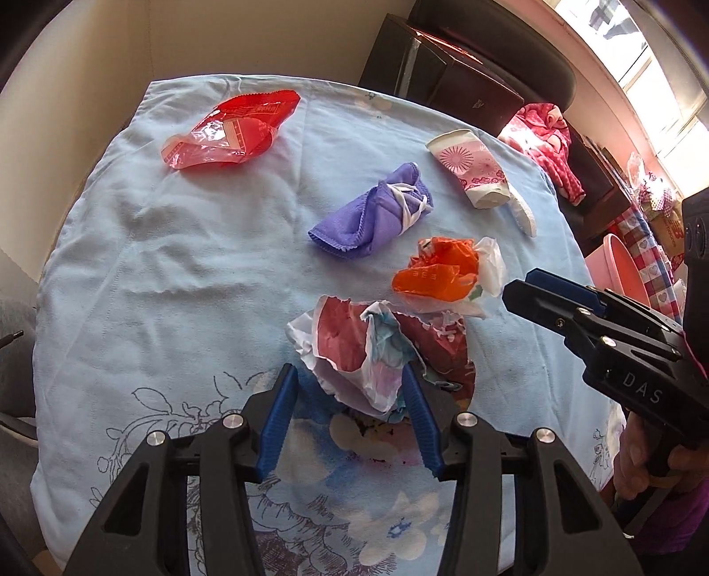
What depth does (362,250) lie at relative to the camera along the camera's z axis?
0.487 ft

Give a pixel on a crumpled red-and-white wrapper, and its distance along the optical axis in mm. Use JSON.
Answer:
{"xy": [349, 353], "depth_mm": 116}

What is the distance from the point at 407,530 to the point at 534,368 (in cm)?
14.9

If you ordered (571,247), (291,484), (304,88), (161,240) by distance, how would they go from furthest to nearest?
1. (571,247)
2. (304,88)
3. (161,240)
4. (291,484)

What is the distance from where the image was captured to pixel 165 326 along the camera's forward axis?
117 mm

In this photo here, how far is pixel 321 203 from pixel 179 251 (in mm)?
96

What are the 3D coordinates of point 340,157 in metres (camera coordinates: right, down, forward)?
(-0.009, -0.114, 0.196)

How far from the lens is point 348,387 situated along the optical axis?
4.38 inches

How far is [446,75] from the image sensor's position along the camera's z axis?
0.34 m

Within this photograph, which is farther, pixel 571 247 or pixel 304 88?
pixel 571 247

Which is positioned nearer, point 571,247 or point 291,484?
point 291,484

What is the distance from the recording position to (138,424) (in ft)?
0.30

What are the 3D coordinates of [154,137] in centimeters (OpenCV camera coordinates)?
(-16.2, -13.5, 15.0)

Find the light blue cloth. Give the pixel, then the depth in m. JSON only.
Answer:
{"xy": [155, 266], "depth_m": 0.125}

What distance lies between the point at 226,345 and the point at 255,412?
0.05 m

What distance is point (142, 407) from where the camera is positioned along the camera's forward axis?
97 millimetres

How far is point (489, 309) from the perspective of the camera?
0.599 ft

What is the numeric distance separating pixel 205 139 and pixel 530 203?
347 mm

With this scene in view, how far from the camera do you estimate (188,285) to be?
128 mm
